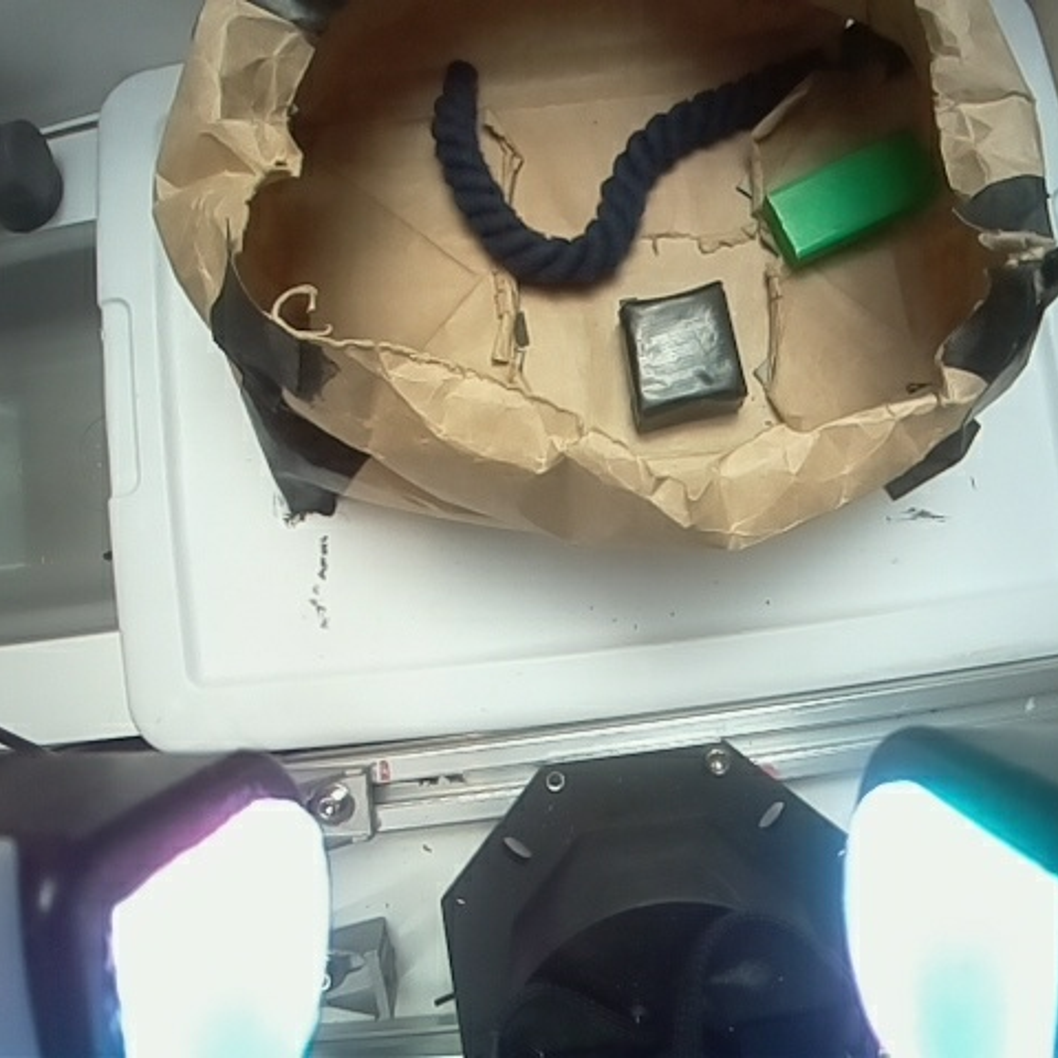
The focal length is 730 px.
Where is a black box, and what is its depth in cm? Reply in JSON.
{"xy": [682, 353], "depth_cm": 26.9}
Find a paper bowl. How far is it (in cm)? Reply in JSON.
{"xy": [554, 455], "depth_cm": 16.8}
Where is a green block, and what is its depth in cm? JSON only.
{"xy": [849, 201], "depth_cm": 27.1}
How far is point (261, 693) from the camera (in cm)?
28.1
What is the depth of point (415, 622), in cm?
28.2
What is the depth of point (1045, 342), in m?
0.283
